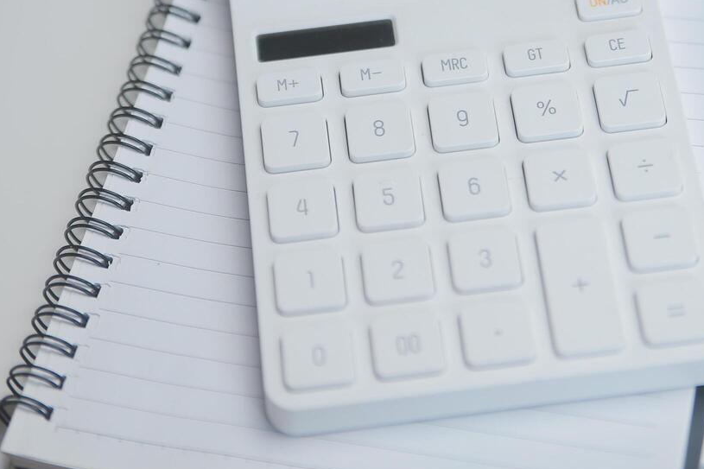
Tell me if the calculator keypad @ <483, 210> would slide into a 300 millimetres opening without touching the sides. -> yes
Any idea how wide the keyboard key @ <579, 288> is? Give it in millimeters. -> 17 millimetres
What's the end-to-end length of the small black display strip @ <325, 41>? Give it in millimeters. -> 38 millimetres
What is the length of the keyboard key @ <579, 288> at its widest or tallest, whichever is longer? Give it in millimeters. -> 34 millimetres
